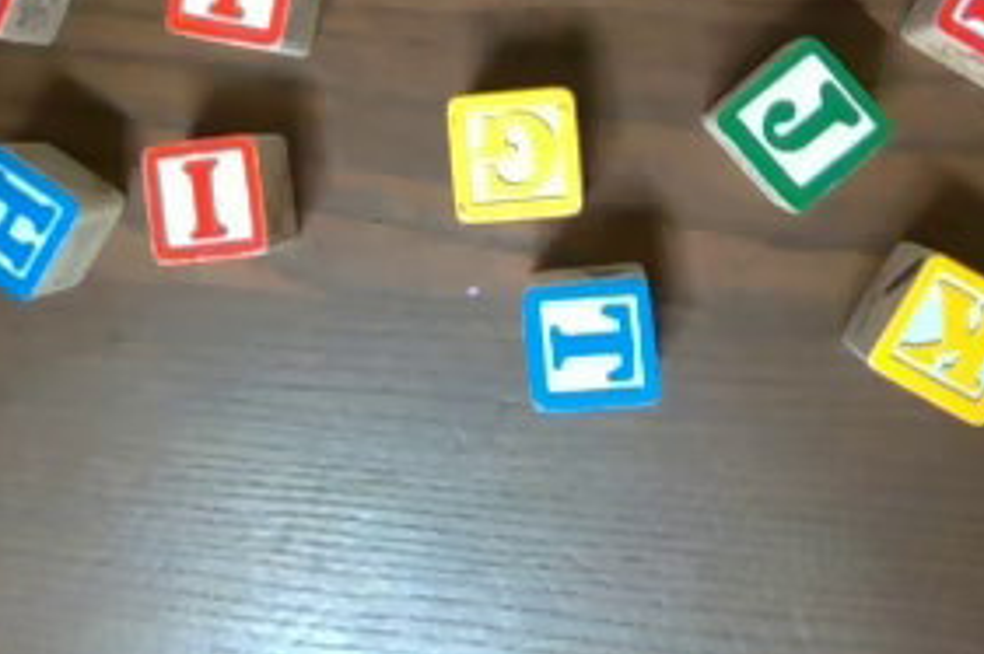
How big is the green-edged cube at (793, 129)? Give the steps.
Real size ~ 3.1 cm
Edge pixels: (748, 170), (853, 78)
Size in the image = sqrt((853 - 748)**2 + (170 - 78)**2) = 140 px
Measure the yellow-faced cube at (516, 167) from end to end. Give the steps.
Real size ~ 3.0 cm
Edge pixels: (509, 91), (521, 216)
Size in the image = sqrt((521 - 509)**2 + (216 - 91)**2) = 126 px
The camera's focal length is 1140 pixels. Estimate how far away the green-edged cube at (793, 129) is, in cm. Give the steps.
Distance = focal length * real size / size in the image = 1140 * 3.1 / 140 = 25.2 cm
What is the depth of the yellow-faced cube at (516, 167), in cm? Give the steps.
Distance = focal length * real size / size in the image = 1140 * 3.0 / 126 = 27.1 cm
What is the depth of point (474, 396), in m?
0.305
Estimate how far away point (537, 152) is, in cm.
26.9
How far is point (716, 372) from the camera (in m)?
0.295
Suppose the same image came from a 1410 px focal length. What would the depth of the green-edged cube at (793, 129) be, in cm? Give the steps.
Distance = focal length * real size / size in the image = 1410 * 3.1 / 140 = 31.2 cm
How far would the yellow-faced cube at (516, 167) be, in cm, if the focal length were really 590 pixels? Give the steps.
Distance = focal length * real size / size in the image = 590 * 3.0 / 126 = 14.0 cm
